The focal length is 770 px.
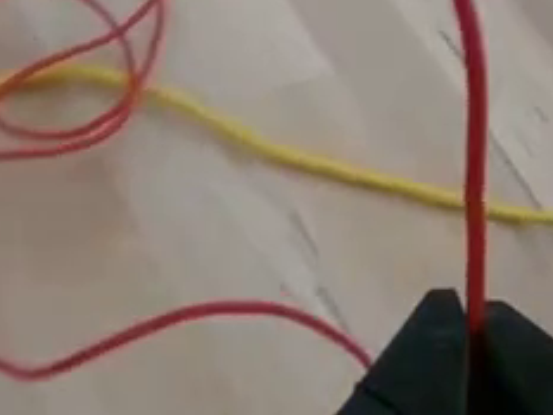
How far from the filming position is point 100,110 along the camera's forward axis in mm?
243

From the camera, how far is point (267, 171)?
24.6 cm

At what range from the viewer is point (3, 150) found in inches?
9.04

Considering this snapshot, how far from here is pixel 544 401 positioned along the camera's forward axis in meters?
0.07

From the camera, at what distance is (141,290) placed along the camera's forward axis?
21.8 centimetres

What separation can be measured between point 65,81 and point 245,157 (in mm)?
59

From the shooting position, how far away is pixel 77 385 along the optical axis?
20.2cm

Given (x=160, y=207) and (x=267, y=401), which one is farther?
(x=160, y=207)

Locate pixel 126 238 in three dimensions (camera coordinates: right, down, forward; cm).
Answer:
(-4.1, 0.9, 22.4)

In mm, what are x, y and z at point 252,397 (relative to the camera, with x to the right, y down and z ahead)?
(-5, 51, 210)

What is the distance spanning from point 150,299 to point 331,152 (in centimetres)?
7.8

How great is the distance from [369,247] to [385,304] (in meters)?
0.02

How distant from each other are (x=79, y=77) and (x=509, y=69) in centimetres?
16.1

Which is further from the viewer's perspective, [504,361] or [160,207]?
[160,207]

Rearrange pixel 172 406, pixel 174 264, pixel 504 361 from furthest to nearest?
pixel 174 264 > pixel 172 406 > pixel 504 361

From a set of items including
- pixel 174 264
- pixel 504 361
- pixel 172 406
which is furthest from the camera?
pixel 174 264

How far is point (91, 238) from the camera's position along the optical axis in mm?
222

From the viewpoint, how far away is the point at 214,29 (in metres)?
0.27

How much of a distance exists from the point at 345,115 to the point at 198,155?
0.05 m

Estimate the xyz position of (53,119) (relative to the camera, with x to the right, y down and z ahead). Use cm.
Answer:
(-6.4, -2.6, 23.8)

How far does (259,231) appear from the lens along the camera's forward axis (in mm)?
235

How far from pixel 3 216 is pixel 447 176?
139 mm
